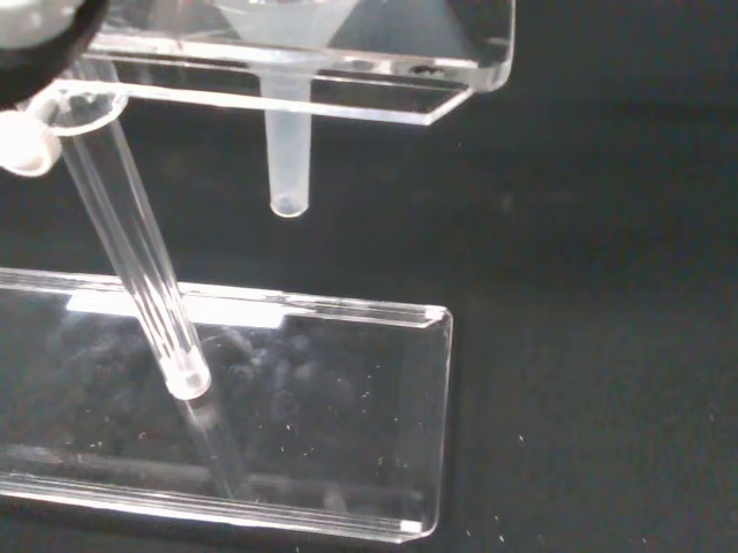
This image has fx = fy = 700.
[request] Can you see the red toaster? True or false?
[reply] false
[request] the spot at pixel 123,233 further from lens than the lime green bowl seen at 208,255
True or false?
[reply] no lime green bowl in this image
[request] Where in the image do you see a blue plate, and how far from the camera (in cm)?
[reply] blue plate not found
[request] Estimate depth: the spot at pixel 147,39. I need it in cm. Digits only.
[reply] 11.5
